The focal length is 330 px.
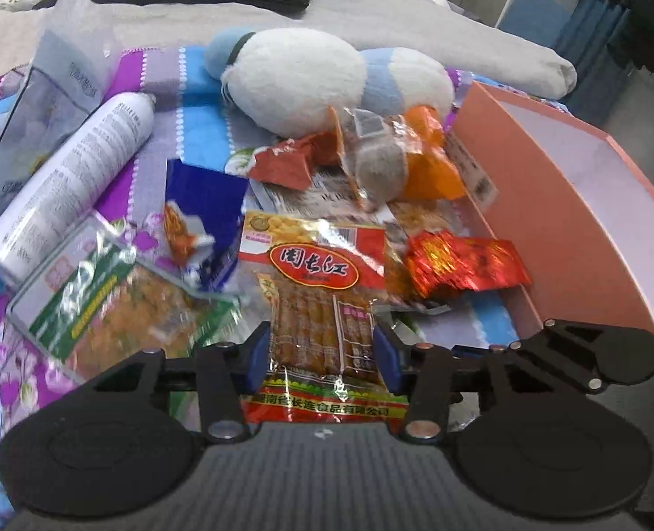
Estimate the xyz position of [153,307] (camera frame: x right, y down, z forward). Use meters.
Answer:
(-0.106, 0.026, 0.184)

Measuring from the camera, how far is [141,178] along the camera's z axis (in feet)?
0.830

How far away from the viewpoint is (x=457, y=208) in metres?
0.296

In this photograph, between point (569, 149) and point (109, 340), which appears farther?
point (569, 149)

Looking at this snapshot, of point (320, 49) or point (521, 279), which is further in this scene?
point (320, 49)

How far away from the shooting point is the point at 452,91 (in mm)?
297

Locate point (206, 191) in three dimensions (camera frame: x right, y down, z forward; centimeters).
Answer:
(-7.4, -4.5, 19.4)

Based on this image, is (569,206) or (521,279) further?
(521,279)

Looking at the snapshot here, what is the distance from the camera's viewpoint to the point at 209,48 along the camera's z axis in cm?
28.4

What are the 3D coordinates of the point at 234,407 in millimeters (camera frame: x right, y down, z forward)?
(-21, 32, 69)

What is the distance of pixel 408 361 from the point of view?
106 mm

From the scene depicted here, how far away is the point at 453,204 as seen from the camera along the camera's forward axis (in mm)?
296

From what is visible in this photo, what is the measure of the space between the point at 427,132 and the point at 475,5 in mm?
2030

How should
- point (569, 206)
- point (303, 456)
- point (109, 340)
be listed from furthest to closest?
point (569, 206), point (109, 340), point (303, 456)

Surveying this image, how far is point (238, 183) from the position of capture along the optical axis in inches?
7.66

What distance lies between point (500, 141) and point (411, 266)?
14.2 cm

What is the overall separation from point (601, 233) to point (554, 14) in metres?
1.853

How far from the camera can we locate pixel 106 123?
8.57 inches

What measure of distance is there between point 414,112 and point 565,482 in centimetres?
30.4

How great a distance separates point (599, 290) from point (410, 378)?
17.5cm

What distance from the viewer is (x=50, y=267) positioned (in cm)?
16.9

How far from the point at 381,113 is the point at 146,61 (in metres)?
0.263

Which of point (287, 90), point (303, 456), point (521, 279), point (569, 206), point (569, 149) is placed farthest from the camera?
point (569, 149)
